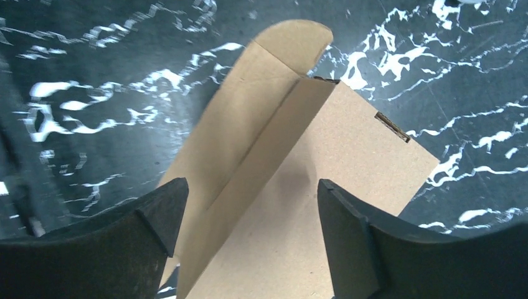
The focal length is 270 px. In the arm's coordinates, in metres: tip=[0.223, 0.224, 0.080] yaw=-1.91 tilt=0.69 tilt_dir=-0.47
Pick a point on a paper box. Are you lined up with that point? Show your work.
Paper box: pixel (257, 154)
Where the gripper would land if it went straight down: (245, 163)
Gap right in the image ≈ 0.009 m
Gap up in the image ≈ 0.007 m
Image right, in the arm's axes = (cos(yaw), sin(yaw)) = (cos(-1.91), sin(-1.91)) = (-0.333, -0.943)
Image up, in the arm's axes = (-sin(yaw), cos(yaw)) = (0.943, -0.333)
Move = gap right × image right + gap up × image up = 0.009 × (-0.333, -0.943) + 0.007 × (0.943, -0.333) = (0.004, -0.011) m
Goal = tip + move = (0.223, 0.224) + (0.004, -0.011) = (0.227, 0.213) m
Distance to move = √(0.004² + (-0.011)²) = 0.012 m
Lined up (within 0.02 m)? 0.012 < 0.02, so yes
